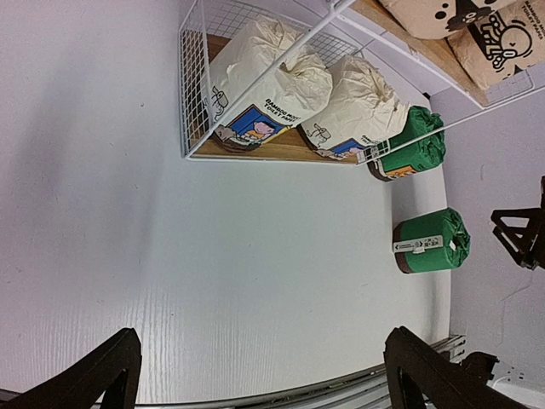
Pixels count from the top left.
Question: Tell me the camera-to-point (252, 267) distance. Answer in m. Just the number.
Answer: 0.343

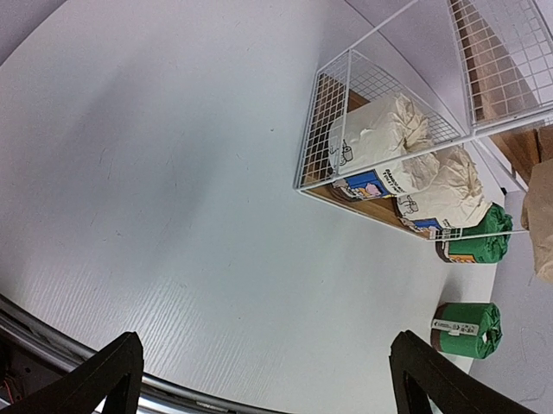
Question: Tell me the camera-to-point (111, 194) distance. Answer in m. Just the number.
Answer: 0.279

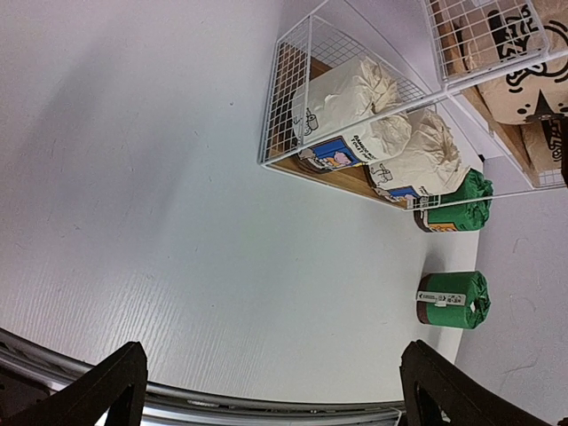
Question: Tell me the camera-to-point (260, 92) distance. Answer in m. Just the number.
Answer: 0.375

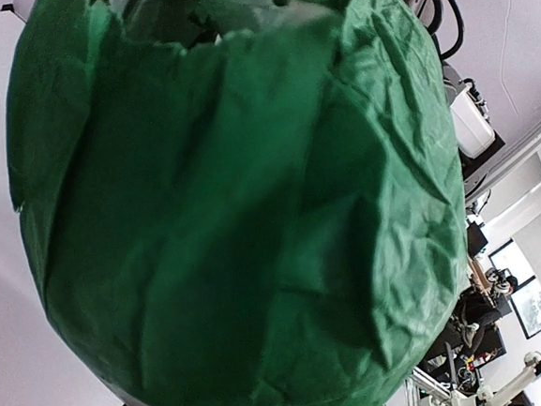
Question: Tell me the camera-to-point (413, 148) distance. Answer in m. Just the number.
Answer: 0.066

